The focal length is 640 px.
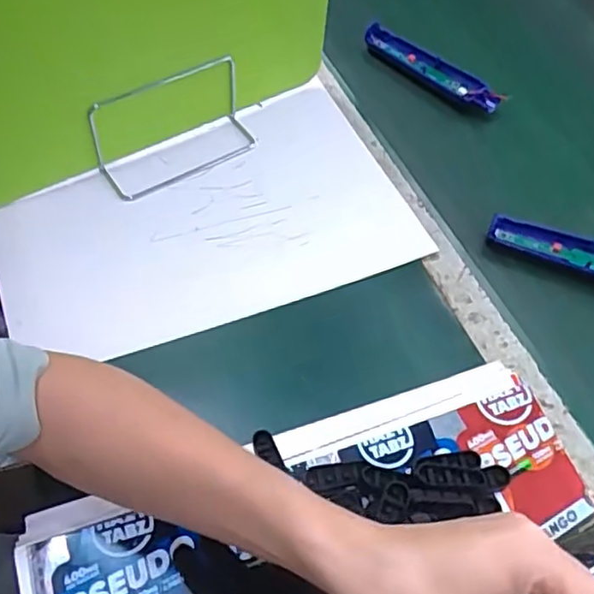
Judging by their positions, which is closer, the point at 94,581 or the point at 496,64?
the point at 94,581

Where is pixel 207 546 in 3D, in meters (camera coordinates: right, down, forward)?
(-0.058, 0.161, 0.413)

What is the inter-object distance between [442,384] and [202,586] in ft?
0.763

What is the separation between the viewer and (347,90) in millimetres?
739

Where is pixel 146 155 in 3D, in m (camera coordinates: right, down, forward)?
(-0.149, -0.140, 0.634)

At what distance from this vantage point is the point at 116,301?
66.4 cm

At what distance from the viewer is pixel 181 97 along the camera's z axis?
61.4 cm

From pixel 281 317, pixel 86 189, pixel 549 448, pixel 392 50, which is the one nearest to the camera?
pixel 549 448

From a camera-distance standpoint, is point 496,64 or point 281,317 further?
point 496,64

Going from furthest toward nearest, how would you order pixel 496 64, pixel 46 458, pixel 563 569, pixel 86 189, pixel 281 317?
pixel 496 64 > pixel 86 189 > pixel 281 317 > pixel 46 458 > pixel 563 569

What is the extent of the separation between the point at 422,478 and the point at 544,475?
9.4cm

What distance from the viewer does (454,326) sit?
21.50 inches

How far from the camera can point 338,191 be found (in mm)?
722

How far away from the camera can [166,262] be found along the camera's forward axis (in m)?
0.605

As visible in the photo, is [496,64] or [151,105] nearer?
[151,105]

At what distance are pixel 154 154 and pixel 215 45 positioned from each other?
0.429ft

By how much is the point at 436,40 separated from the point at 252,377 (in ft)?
2.264

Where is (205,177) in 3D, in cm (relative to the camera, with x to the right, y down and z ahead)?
(-8.8, -11.5, 61.8)

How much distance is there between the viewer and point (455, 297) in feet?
1.838

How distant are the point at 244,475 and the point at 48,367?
13.9cm

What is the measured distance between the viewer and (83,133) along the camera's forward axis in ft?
1.892

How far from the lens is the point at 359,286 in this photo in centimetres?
55.7

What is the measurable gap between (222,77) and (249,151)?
0.074 metres
